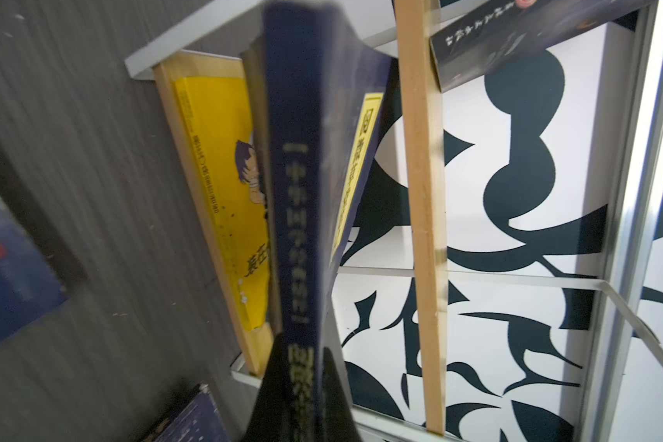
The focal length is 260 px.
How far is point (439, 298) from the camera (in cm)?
16.0
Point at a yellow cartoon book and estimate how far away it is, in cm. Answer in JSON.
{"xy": [213, 99], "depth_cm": 20.5}
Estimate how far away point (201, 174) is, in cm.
20.6
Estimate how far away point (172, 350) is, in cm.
22.6
